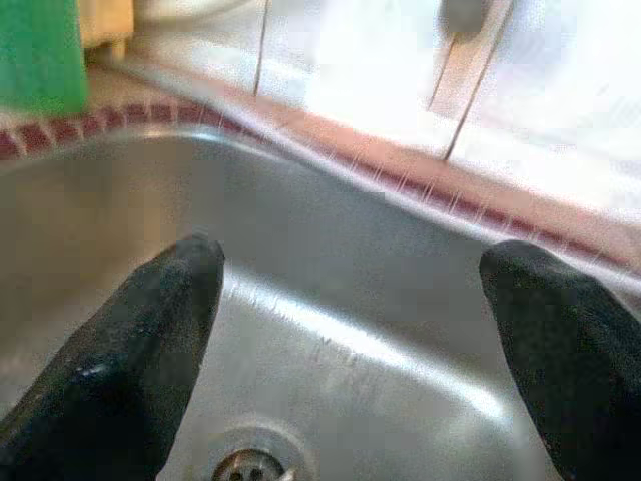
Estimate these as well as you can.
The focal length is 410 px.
Which sits further from the lens, the spot at 368,456 or the spot at 303,132?
Answer:
The spot at 303,132.
Report the depth value at the back wall near 331,261.
Answer:
12.9 in.
Depth order question: does the spot at 589,143 come after the spot at 206,277 going away from the camera?
Answer:
Yep.
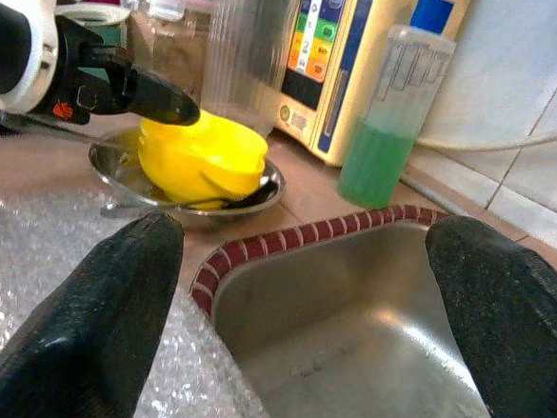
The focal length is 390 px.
Which sits further from the lens, the spot at 40,231 or the spot at 502,69?
Answer:
The spot at 502,69.
Report the depth value at the spot at 467,16.
Answer:
18.3 in.
Depth order question: does the spot at 247,238 come after the spot at 228,49 going away from the camera?
Answer:
Nope.
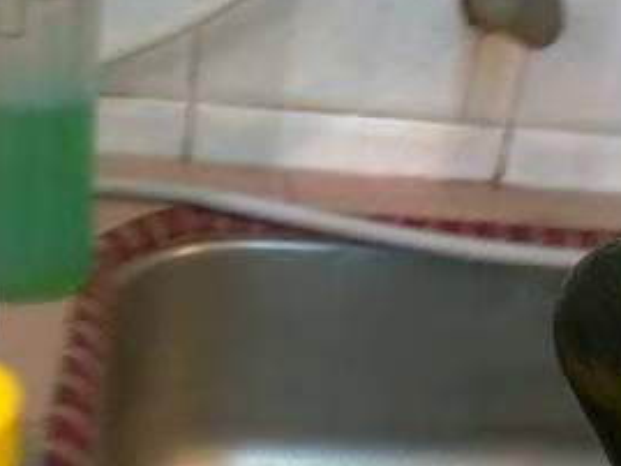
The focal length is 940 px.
Which sits further from the lens, the sink basin near 349,462 or the spot at 58,250?
Answer:
The sink basin near 349,462.
Report the depth value at the spot at 24,236.
Answer:
14.0 in.
Depth order question: does the spot at 345,231 come after the spot at 105,391 going away from the camera?
Answer:
Yep.
